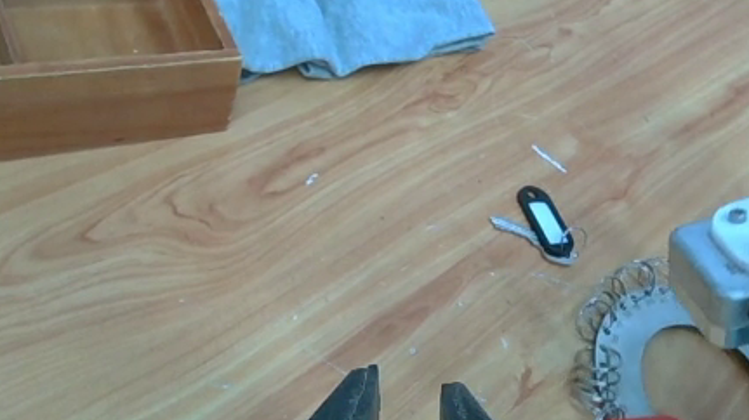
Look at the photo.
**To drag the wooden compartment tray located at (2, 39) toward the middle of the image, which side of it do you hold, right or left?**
right

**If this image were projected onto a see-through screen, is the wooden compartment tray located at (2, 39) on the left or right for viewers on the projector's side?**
left

